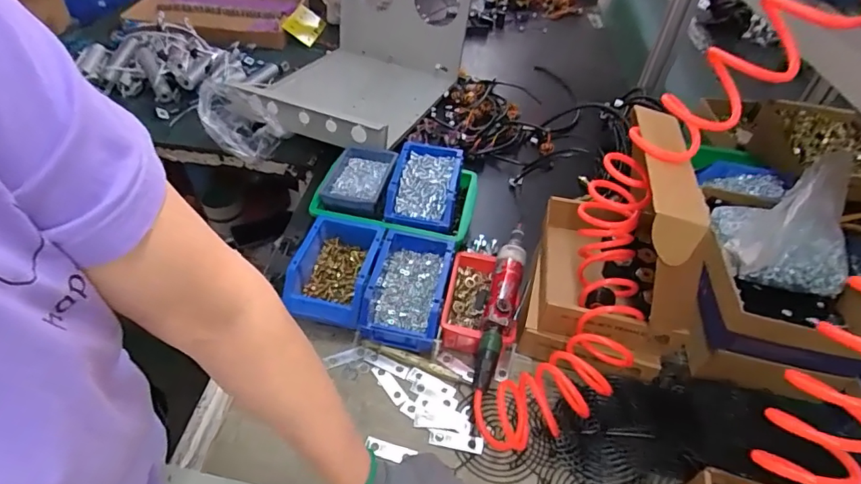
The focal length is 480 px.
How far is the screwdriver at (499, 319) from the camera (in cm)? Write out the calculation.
Edges: (519, 224), (482, 391)
Actual size parallel to the image plane ≈ 22.5 cm
Apparent size = √((519 − 482)² + (391 − 224)²) = 171 px
Distance from the camera = focal length × actual size ÷ apparent size = 480 × 22.5 ÷ 171 = 63.2 cm
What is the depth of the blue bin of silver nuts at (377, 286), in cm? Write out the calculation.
Edges: (417, 236), (393, 347)
Actual size parallel to the image plane ≈ 16.0 cm
Apparent size = √((417 − 393)² + (347 − 236)²) = 114 px
Distance from the camera = focal length × actual size ÷ apparent size = 480 × 16.0 ÷ 114 = 67.4 cm
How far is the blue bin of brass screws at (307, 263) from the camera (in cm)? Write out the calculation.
Edges: (344, 219), (315, 321)
Actual size parallel to the image plane ≈ 15.2 cm
Apparent size = √((344 − 315)² + (321 − 219)²) = 106 px
Distance from the camera = focal length × actual size ÷ apparent size = 480 × 15.2 ÷ 106 = 68.8 cm
